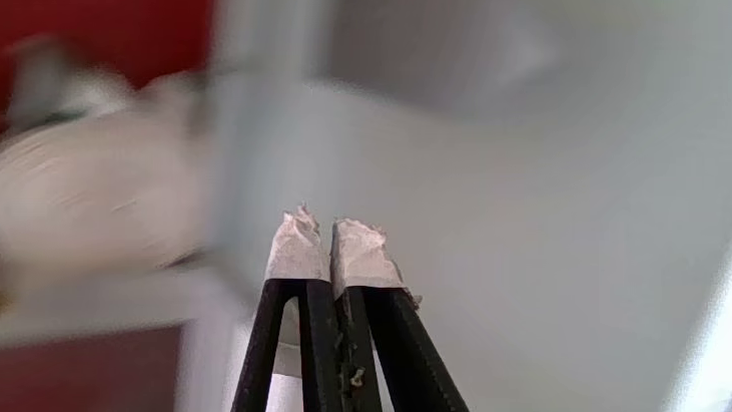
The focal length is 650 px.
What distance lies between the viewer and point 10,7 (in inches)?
27.95

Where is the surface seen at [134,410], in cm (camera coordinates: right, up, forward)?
(-30.4, -26.8, 80.2)

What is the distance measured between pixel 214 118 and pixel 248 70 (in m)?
0.076

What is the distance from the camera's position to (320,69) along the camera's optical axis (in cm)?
62.5

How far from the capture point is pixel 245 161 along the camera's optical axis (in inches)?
29.52

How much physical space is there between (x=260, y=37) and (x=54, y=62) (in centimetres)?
22.7

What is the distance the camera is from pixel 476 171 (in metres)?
0.489

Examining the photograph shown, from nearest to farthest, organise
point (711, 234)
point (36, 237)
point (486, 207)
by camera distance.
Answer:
point (711, 234)
point (486, 207)
point (36, 237)

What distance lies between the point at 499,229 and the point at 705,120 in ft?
0.477

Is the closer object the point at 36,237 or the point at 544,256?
the point at 544,256

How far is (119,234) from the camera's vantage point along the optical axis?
0.745 m

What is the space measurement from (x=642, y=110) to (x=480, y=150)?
117 mm

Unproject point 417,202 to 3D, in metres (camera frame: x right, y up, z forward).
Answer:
(0.038, 0.001, 0.535)

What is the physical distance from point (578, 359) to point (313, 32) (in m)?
0.385

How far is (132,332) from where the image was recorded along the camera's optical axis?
0.763 meters

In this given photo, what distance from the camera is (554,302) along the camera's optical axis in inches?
17.17

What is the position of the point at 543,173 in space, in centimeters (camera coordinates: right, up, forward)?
(11.2, 1.9, 44.5)

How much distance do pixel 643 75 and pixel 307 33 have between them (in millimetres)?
345

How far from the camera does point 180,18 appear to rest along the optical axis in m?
0.825

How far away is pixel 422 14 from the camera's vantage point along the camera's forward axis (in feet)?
1.726

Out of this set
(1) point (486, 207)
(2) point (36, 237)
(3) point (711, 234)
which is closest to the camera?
(3) point (711, 234)

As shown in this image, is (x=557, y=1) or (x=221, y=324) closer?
(x=557, y=1)
